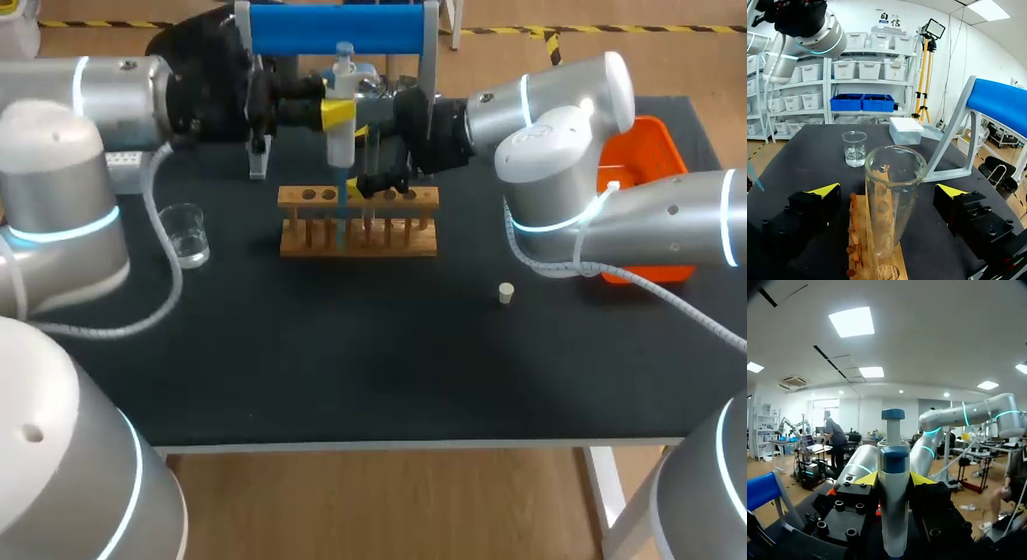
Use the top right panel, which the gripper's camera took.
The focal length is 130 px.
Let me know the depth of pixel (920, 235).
0.185 m
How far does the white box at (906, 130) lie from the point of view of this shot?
0.457 m
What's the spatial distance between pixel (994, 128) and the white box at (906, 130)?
3.014 m
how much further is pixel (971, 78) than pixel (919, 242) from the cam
0.043 m
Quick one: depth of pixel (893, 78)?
1.542 m
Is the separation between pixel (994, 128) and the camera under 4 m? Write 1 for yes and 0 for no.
1
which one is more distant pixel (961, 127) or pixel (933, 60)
pixel (961, 127)
